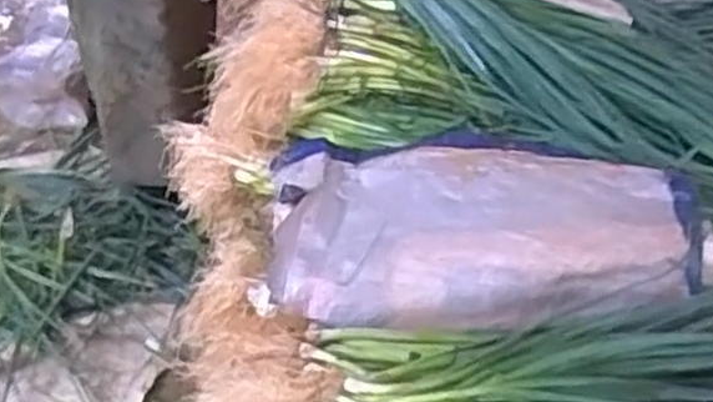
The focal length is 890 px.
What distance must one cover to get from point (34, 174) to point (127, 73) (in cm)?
56.2

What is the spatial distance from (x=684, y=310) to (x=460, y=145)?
36.1cm

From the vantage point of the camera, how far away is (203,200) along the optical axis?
1275 millimetres

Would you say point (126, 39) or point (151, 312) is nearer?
point (126, 39)

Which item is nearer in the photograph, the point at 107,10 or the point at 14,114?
the point at 107,10

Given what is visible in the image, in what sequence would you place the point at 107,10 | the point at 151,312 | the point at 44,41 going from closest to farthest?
1. the point at 107,10
2. the point at 151,312
3. the point at 44,41

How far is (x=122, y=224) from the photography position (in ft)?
6.179

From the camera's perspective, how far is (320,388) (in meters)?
0.868

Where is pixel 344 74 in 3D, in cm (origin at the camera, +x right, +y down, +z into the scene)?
(-1.7, -18.4, 129.7)

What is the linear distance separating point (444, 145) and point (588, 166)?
7.62 inches

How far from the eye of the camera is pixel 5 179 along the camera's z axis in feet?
6.614

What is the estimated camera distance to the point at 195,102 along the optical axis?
1344mm

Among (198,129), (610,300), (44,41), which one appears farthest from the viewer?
(44,41)

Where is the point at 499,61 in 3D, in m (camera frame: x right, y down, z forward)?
(0.210, -0.205, 1.321)

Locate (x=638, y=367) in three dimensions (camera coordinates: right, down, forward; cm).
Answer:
(29.2, 17.2, 94.0)

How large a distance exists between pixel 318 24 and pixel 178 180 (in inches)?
12.14

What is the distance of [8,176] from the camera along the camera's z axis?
2.027 metres

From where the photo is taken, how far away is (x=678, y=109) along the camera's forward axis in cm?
134.7

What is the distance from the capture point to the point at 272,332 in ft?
3.316

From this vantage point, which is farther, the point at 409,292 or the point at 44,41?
the point at 44,41

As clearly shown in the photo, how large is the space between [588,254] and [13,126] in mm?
1676

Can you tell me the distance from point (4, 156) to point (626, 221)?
161.4 cm

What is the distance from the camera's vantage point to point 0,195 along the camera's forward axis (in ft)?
6.405
